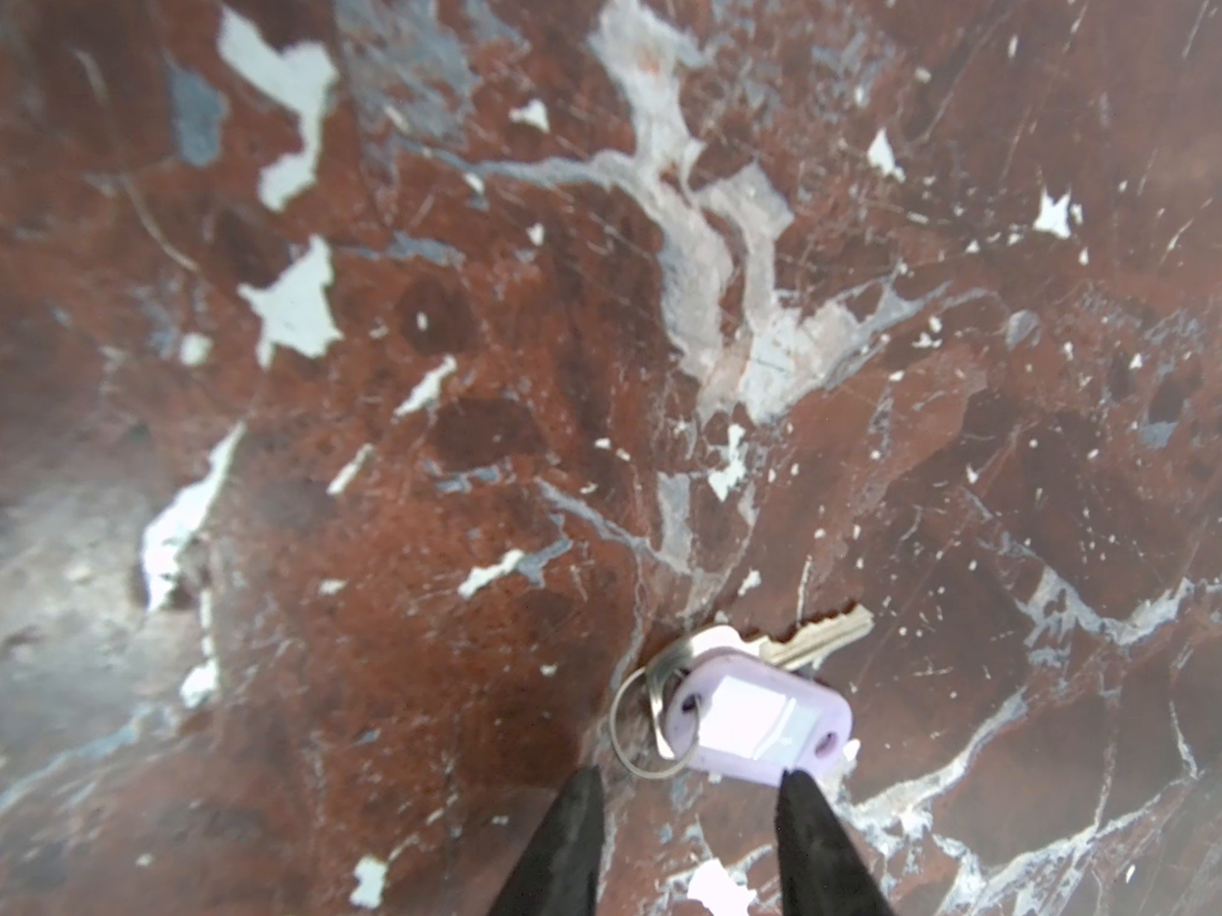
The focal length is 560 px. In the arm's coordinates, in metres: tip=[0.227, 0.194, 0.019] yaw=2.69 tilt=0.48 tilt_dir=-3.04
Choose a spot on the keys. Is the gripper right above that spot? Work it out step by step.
Keys: at (756, 715)
Spot straight below the gripper: (650, 747)
Gap right in the image ≈ 0.020 m
Gap up in the image ≈ 0.003 m
Image right, in the arm's axes = (cos(yaw), sin(yaw)) = (cos(2.69), sin(2.69)) = (-0.900, 0.436)
Image up, in the arm's axes = (-sin(yaw), cos(yaw)) = (-0.436, -0.900)
Move = gap right · image right + gap up · image up = 0.020 · (-0.900, 0.436) + 0.003 · (-0.436, -0.900) = (-0.019, 0.006) m
Target = tip + move = (0.227, 0.194) + (-0.019, 0.006) = (0.208, 0.200) m
Distance to move = √((-0.019)² + 0.006²) = 0.01992 m
Lined up (within 0.02 m)? 0.01992 < 0.02, so yes
